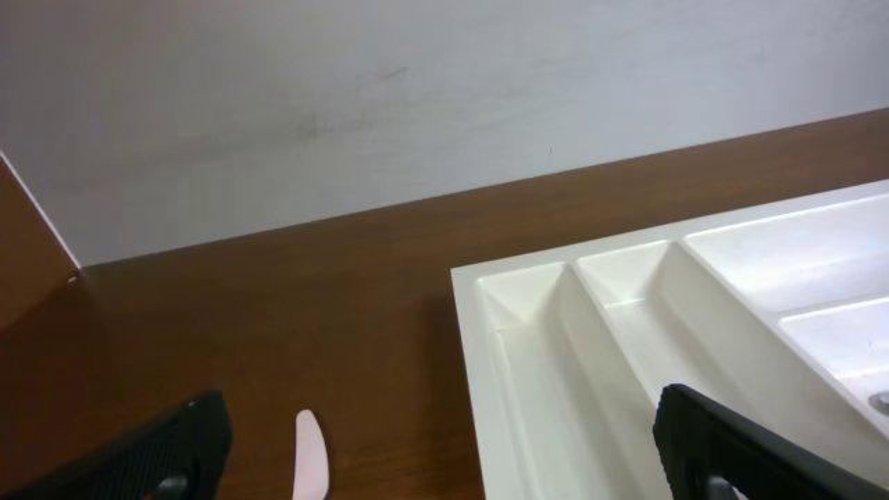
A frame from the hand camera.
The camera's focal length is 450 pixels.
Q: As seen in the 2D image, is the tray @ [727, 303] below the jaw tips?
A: No.
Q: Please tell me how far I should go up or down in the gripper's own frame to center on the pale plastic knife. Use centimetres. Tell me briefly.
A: A correction of 17.7 centimetres down.
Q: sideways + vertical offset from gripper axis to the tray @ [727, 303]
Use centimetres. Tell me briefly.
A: It's 17.8 centimetres right and 8.2 centimetres down.
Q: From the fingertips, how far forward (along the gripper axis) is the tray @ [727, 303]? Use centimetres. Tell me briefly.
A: 16.9 centimetres or so.
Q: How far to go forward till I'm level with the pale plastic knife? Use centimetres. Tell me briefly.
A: 12.0 centimetres or so.
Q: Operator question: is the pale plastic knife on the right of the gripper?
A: No
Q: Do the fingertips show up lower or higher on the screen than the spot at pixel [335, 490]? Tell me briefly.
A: The fingertips are higher in the image.
